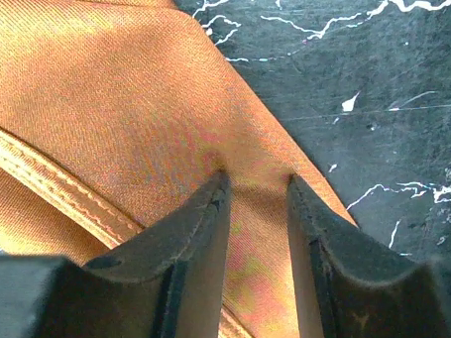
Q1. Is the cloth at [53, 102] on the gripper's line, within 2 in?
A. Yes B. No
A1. B. No

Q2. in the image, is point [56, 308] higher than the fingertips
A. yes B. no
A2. B. no

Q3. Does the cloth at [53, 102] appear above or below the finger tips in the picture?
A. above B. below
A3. A. above

